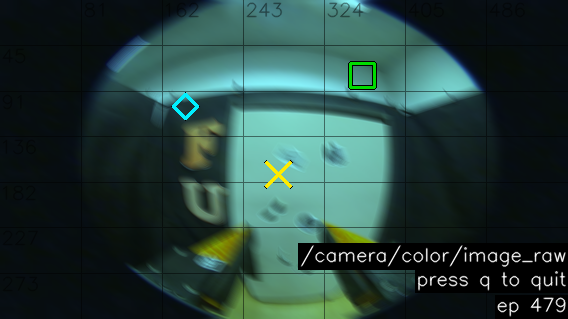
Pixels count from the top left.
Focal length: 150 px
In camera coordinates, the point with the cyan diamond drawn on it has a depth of 82.2 centimeters.
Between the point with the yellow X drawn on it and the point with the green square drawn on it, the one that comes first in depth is the point with the yellow X drawn on it.
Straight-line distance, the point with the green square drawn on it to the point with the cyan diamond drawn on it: 216.3 centimeters.
